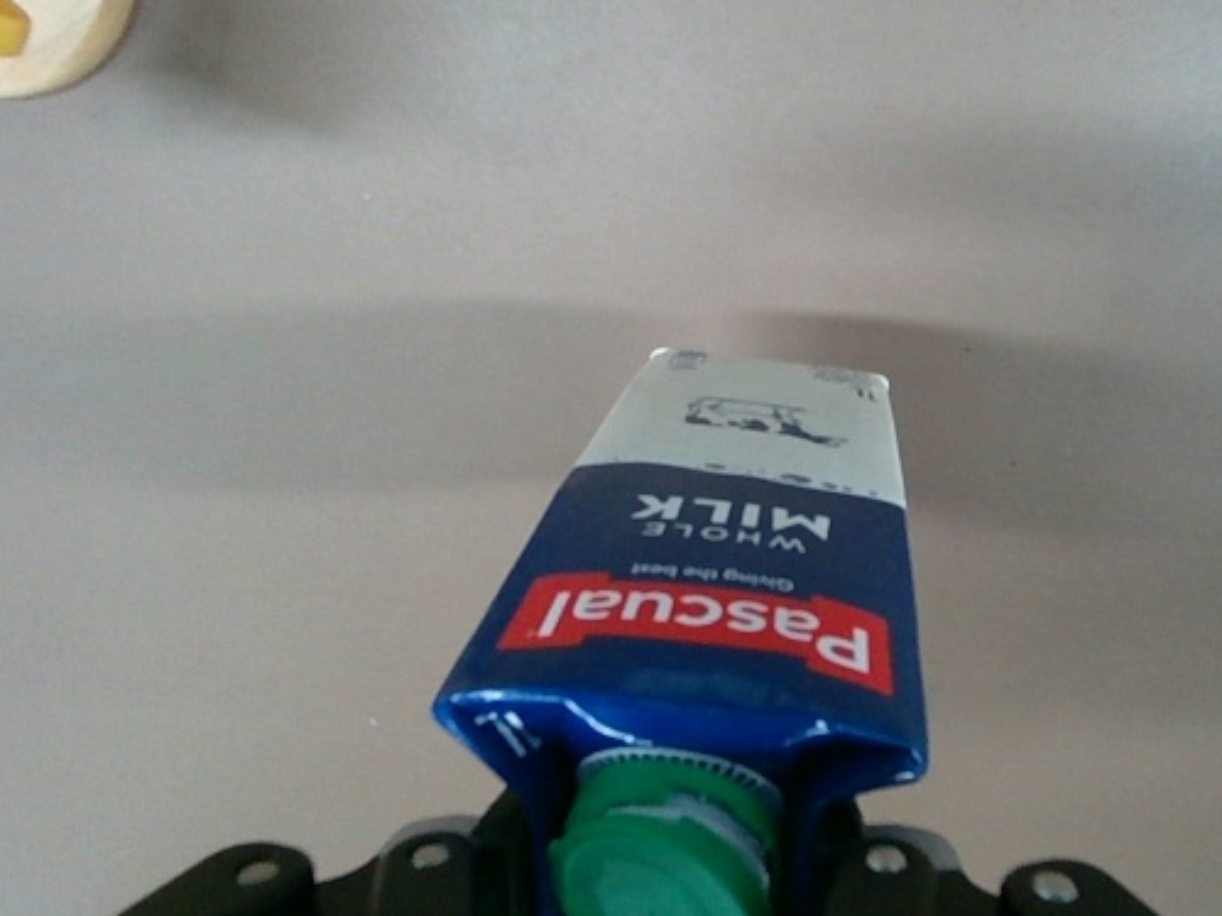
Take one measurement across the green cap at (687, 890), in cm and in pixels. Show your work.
Real span ≈ 2.7 cm
Edge pixels: (560, 905), (769, 881)
Span in the image = sqrt((769 - 560)^2 + (905 - 881)^2) = 210 px
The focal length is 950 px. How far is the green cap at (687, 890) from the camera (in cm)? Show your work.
Distance from the camera = focal length * real span / span in the image = 950 * 2.7 / 210 = 12.2 cm
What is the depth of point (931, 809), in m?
0.502
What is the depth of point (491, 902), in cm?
11.2
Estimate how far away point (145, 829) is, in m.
0.520
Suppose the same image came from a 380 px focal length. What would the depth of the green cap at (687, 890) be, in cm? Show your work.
Distance from the camera = focal length * real span / span in the image = 380 * 2.7 / 210 = 4.9 cm
